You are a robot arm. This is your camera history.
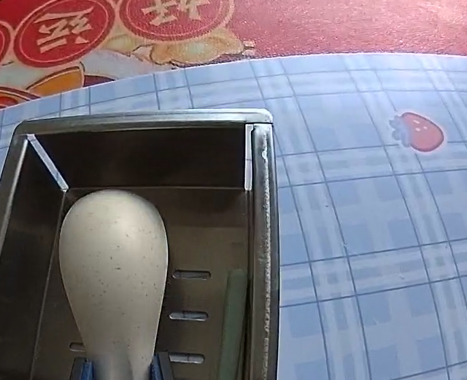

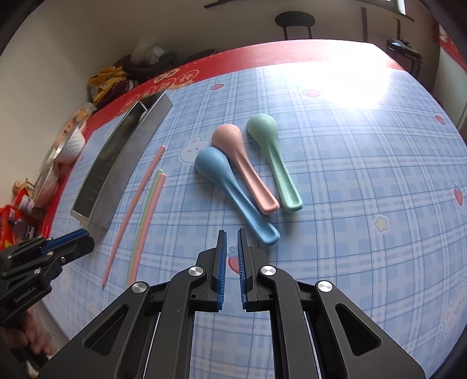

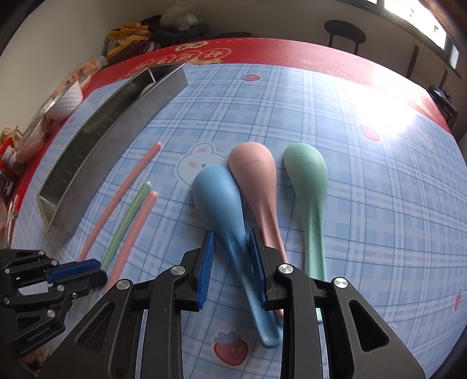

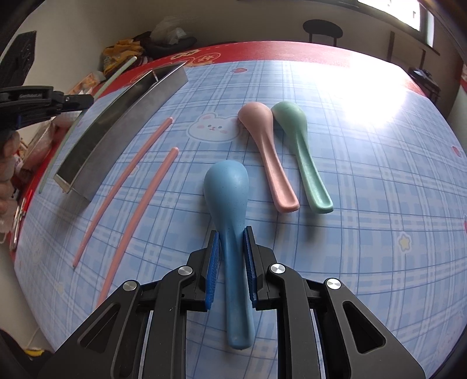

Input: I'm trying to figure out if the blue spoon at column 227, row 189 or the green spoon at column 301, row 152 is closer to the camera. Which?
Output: blue spoon
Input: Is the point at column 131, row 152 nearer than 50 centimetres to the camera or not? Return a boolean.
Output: true
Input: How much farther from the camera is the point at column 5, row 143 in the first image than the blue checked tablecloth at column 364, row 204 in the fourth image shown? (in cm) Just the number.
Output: 7.6
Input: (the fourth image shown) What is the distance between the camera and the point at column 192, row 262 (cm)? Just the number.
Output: 8.8
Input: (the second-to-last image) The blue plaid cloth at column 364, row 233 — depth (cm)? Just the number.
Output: 11.4
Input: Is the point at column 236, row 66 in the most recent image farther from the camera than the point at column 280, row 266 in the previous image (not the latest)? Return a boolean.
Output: true
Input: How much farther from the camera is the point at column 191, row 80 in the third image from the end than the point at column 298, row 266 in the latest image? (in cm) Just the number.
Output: 26.3
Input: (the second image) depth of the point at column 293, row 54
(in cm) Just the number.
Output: 31.1
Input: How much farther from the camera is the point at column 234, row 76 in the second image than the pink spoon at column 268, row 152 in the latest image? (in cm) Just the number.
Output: 15.9
